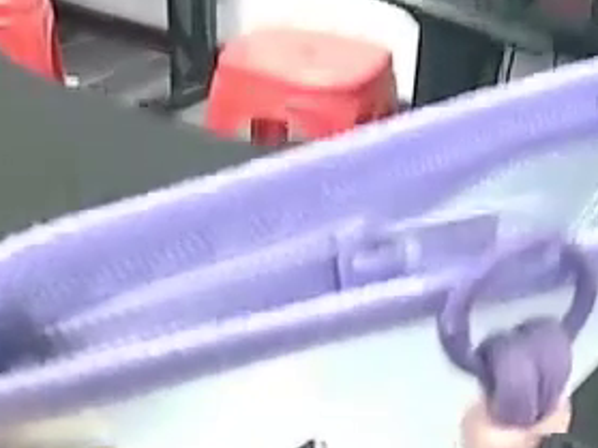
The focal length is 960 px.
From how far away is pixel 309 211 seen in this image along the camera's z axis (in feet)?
0.466

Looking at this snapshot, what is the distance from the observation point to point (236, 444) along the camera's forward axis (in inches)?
5.90

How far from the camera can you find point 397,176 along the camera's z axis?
0.143 meters

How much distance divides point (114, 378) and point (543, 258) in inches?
2.41

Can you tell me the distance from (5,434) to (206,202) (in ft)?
0.144

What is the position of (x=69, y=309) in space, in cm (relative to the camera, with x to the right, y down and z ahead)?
(-3.2, 1.2, 14.2)

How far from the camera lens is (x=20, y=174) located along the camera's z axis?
46.5cm

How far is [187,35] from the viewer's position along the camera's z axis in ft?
8.192

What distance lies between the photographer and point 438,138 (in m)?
0.143

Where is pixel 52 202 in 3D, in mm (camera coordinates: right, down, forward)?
(-106, -8, 446)

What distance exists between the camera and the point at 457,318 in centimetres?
13.0

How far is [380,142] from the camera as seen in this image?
141 millimetres

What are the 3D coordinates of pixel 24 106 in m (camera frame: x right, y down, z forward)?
(-0.137, -0.058, 0.525)

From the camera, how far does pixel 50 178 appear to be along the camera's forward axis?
0.465 metres
